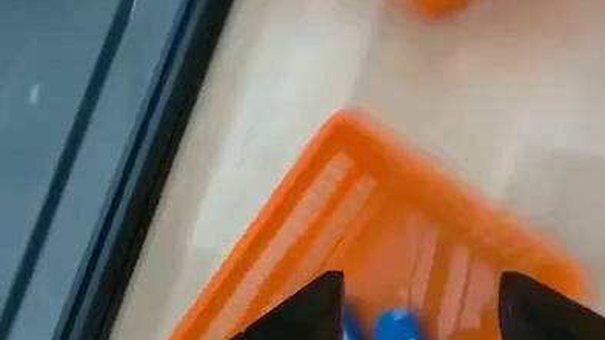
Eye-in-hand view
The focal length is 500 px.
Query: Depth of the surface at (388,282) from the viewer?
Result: approx. 22.7 centimetres
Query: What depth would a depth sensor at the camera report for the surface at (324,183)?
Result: approx. 21.4 centimetres
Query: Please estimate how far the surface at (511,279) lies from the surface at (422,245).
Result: approx. 13.2 centimetres
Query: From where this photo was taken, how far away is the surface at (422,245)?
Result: approx. 22.4 centimetres
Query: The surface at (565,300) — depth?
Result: approx. 8.2 centimetres
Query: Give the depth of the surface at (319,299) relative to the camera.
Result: approx. 8.7 centimetres
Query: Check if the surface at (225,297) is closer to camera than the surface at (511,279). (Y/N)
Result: N
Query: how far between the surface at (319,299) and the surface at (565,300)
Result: approx. 4.4 centimetres
